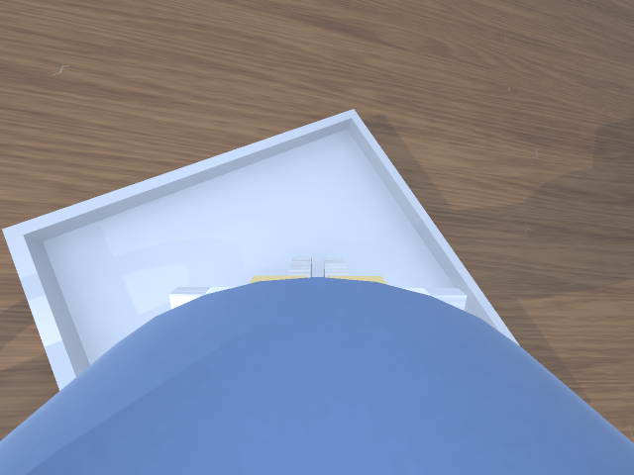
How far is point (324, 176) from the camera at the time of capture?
158 millimetres

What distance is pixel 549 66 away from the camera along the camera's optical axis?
257mm

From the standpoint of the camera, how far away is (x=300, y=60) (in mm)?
188

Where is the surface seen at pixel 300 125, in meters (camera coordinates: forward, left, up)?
(0.170, 0.011, 0.076)

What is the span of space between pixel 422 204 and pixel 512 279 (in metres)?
0.077

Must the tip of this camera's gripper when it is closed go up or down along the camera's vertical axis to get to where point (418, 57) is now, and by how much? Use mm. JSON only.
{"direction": "up", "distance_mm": 173}

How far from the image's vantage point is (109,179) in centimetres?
13.3

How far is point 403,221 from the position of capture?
160 mm

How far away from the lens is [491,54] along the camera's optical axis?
24.3cm

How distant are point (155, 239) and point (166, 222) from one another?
11 mm

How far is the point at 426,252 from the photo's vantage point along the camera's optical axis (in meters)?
0.156

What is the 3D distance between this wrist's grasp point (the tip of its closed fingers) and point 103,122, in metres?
0.147

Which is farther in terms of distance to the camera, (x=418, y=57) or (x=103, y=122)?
(x=418, y=57)

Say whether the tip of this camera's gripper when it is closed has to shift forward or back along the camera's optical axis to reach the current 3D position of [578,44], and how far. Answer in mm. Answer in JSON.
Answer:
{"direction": "forward", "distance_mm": 156}

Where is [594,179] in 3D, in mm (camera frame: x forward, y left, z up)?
(217, -240, 50)

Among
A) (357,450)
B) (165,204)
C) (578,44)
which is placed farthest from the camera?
(578,44)

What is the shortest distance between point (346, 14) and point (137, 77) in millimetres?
176

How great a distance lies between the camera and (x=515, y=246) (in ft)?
0.577

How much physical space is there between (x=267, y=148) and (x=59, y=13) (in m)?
0.162

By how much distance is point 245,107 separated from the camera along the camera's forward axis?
0.165 metres

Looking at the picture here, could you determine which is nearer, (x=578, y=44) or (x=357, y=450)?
(x=357, y=450)

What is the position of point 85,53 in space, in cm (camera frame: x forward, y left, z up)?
(15.3, 14.1, 11.2)

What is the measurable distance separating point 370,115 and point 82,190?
0.600ft

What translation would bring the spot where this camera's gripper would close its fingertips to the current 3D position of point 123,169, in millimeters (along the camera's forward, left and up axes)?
(8, 106, 53)

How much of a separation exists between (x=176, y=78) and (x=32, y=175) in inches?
3.76

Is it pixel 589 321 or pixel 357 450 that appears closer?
pixel 357 450

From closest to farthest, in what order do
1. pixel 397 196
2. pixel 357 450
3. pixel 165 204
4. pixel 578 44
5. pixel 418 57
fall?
pixel 357 450 → pixel 165 204 → pixel 397 196 → pixel 418 57 → pixel 578 44
